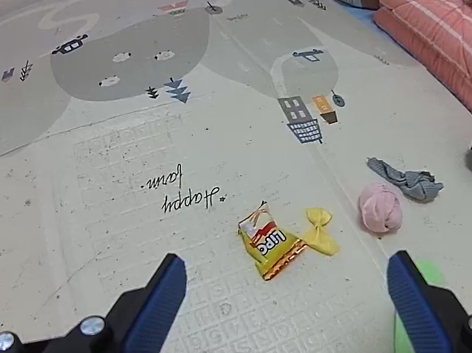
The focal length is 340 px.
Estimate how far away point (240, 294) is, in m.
0.375
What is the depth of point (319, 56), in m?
0.685
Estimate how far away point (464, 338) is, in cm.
7.0
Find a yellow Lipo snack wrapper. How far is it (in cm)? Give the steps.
Pixel: (273, 247)
Opposite edges: (245, 218), (287, 264)
Apparent size = sqrt((287 - 245)**2 + (264 - 218)**2) = 62 px
Actual size ~ 7.5 cm
Distance = focal length * actual size / apparent size = 340 * 7.5 / 62 = 41.1 cm
